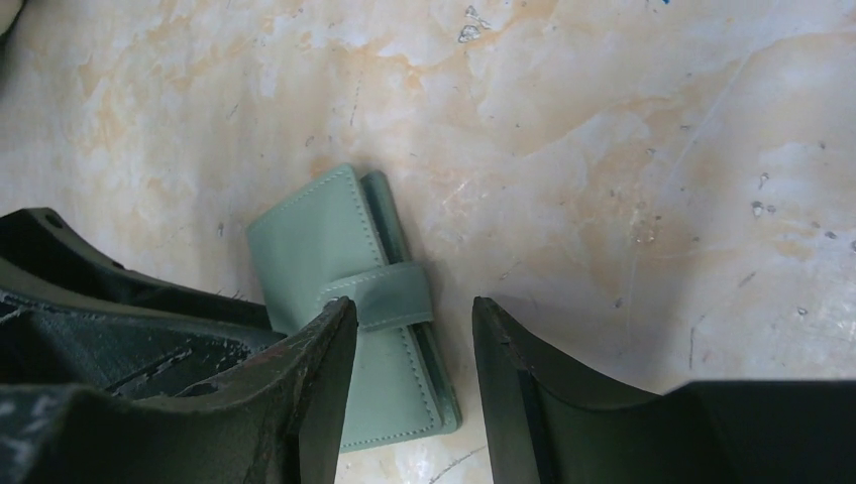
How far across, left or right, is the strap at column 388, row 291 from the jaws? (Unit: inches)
Left by 0.4in
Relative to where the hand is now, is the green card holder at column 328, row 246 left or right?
Left
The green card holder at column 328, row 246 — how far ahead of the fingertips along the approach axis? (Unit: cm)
Around 3.0cm
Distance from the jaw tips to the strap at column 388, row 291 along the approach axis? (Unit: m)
Around 0.007m
